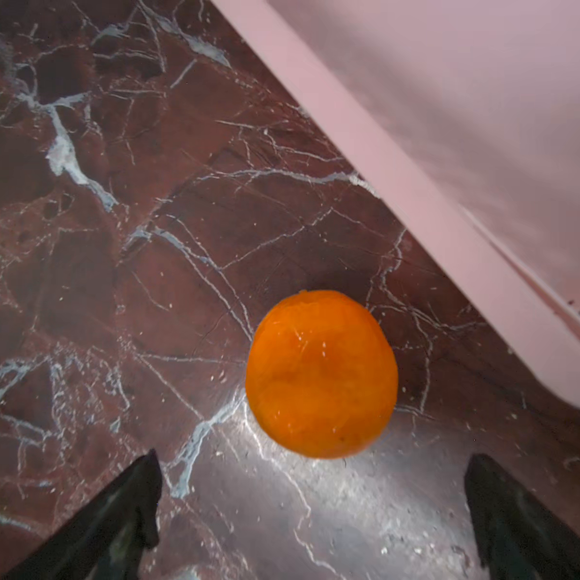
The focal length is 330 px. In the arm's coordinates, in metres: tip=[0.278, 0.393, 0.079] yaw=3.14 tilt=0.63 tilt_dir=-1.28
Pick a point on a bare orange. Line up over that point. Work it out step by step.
Bare orange: pixel (322, 375)
Going straight down, the gripper lands at: (326, 443)
Offset right in the picture ≈ -0.001 m
Offset up in the picture ≈ 0.023 m
Picture right, in the arm's axes = (cos(yaw), sin(yaw)) = (cos(3.14), sin(3.14)) = (-1.000, 0.002)
Picture up, in the arm's axes = (-sin(yaw), cos(yaw)) = (-0.002, -1.000)
Move = offset right · picture right + offset up · picture up = -0.001 · (-1.000, 0.002) + 0.023 · (-0.002, -1.000) = (0.001, -0.023) m
Target = tip + move = (0.278, 0.393) + (0.001, -0.023) = (0.279, 0.370) m
Length of the move = √(0.001² + (-0.023)²) = 0.023 m
Already lined up (within 0.02 m)? 0.023 ≥ 0.02, so no
